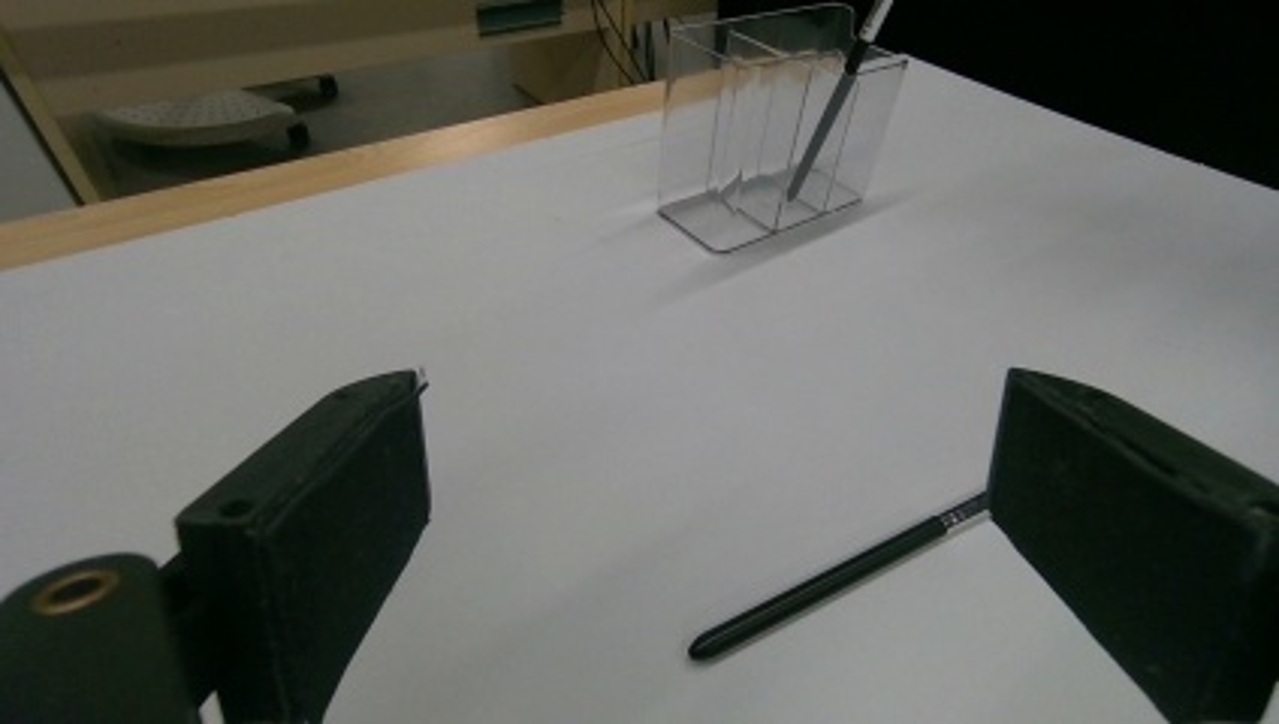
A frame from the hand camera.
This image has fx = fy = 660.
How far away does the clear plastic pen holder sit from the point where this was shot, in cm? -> 30.0 centimetres
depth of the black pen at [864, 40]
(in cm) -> 32.2 centimetres
